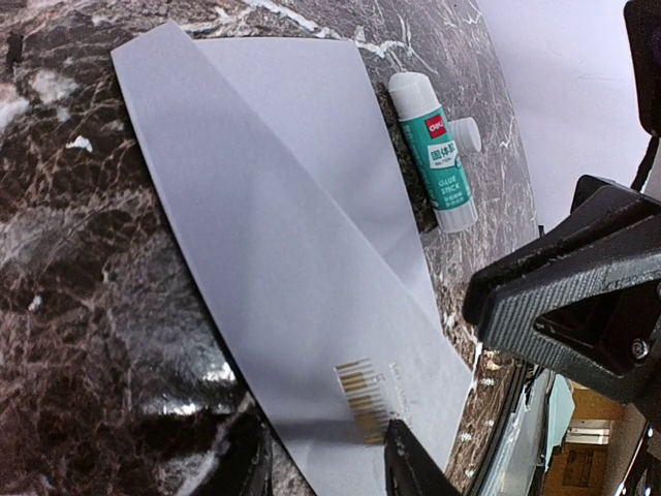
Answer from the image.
Q1. Which one is closer to the lens, point 381,17 or point 333,198, in this image?
A. point 381,17
B. point 333,198
A1. B. point 333,198

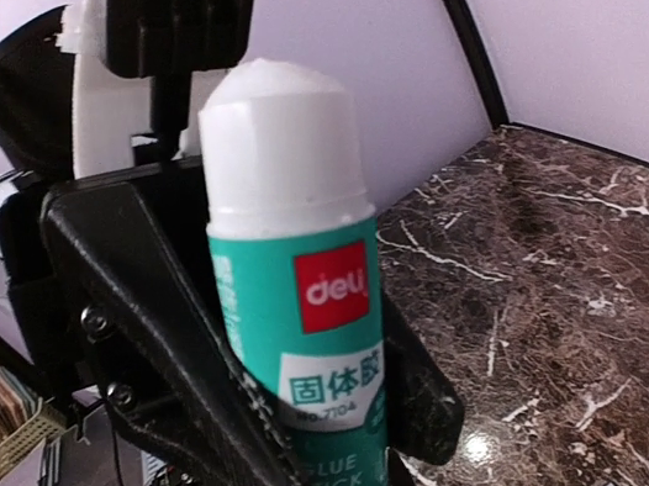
Q2. Which one is closer to the lens, point 496,175 or point 290,422, in this image?
A. point 496,175
B. point 290,422
A2. B. point 290,422

